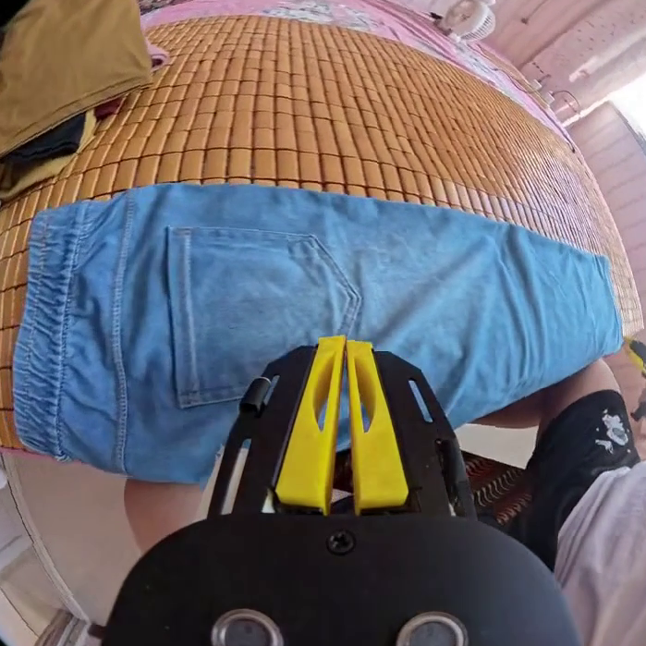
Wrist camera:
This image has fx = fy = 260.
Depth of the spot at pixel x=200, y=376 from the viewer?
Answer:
15.2 centimeters
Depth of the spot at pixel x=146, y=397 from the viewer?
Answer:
14.0 centimeters
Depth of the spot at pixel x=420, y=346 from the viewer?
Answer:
19.4 centimeters
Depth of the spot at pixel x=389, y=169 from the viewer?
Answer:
24.5 centimeters
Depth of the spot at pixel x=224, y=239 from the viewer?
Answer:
17.2 centimeters
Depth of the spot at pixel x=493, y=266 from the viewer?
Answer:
24.7 centimeters
